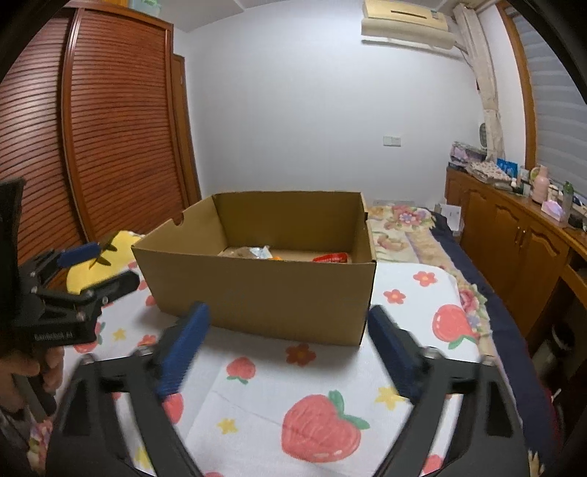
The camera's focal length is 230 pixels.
What's the distance from my viewpoint to the spot at 195,175, in cm?
212.9 cm

How far does the camera sit from the spot at 359,116, in cm?
166.2 cm

Estimate how far the spot at 211,295 lies from the spot at 359,116 in the physical scene. I need it in cm.
196.1 cm

